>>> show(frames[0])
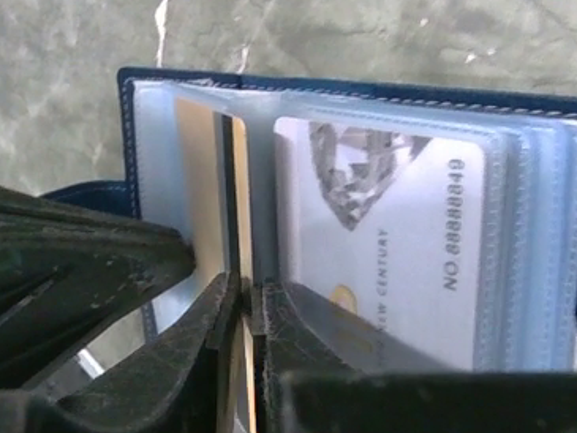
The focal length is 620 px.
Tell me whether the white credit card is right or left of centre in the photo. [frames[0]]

right

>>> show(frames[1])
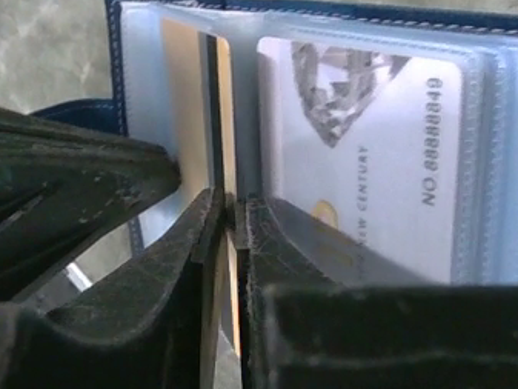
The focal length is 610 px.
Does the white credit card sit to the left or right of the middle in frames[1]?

right

